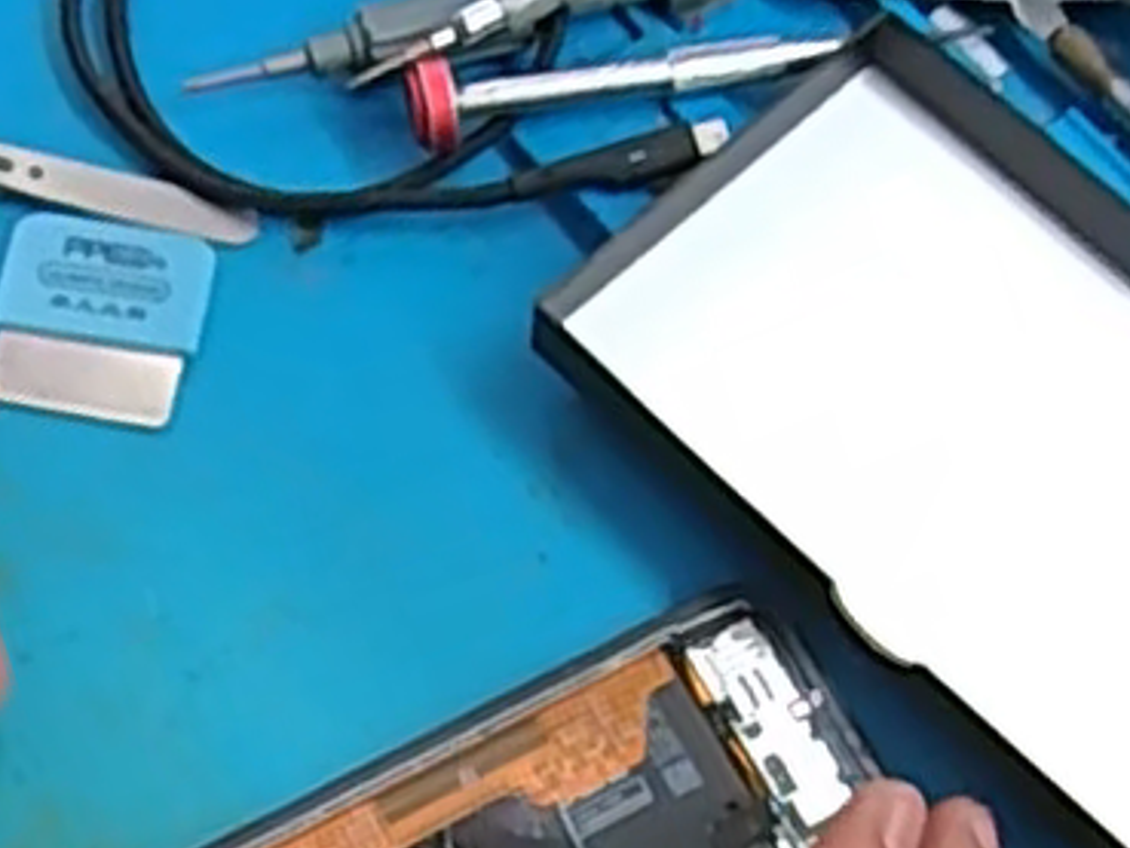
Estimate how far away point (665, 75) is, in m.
0.356
